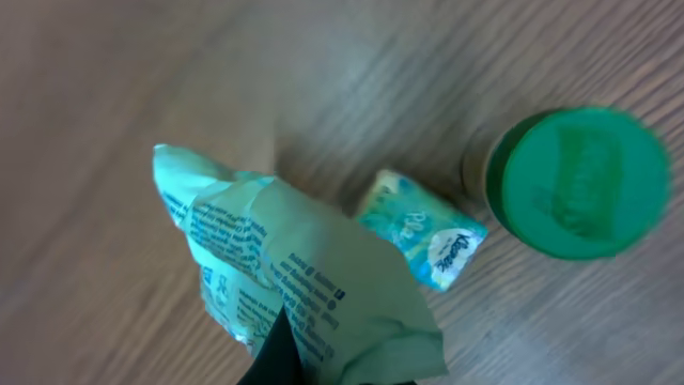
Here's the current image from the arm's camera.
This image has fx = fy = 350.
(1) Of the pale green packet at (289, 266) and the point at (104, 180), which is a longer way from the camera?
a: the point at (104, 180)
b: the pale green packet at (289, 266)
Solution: a
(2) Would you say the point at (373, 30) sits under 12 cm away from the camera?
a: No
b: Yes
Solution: a
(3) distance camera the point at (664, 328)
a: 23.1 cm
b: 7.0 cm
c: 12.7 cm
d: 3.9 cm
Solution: a
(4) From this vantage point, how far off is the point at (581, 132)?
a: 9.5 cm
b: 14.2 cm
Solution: b
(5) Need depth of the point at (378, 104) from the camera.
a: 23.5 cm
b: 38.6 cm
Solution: a
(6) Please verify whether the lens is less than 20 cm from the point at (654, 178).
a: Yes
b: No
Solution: a
